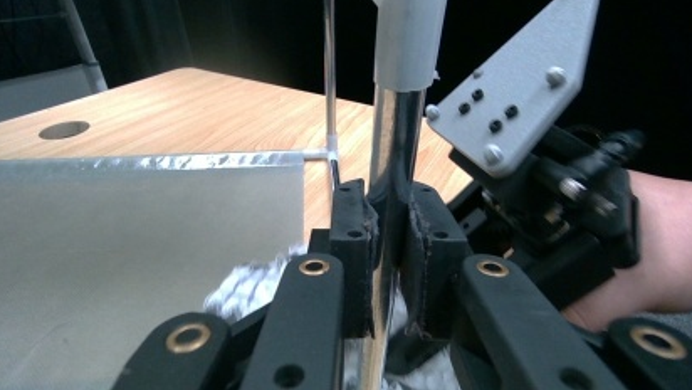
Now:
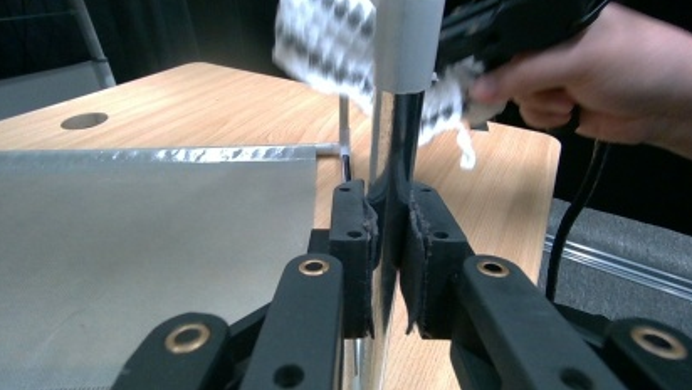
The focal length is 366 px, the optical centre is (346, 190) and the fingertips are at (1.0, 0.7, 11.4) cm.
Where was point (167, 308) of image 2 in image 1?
[155, 319]
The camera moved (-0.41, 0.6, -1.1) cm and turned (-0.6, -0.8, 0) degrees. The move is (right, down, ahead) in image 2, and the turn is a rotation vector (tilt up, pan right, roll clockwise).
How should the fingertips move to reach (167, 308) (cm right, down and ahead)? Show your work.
Same point in image 1: (155, 319)
Lens distortion: small
With the camera's turn undone = (155, 319) rotated by (0.6, 0.8, 0) degrees = (162, 314)
Shift in y = 314 − 308 = 6 px, too small to triangulate
Estimated depth ≈ 22.5 cm
Right of the camera = (x − centre x) × depth ÷ focal length = (167 − 346) × 22.5 ÷ 366 = -11.0 cm
Down from the camera = (y − centre y) × depth ÷ focal length = (308 − 190) × 22.5 ÷ 366 = 7.3 cm
From the fingertips = (right, down, depth) − fingertips = (-11.0, 7.3, 22.5) − (1.0, 0.7, 11.4) = (-12.0, 6.6, 11.1) cm
Between the fingers? no
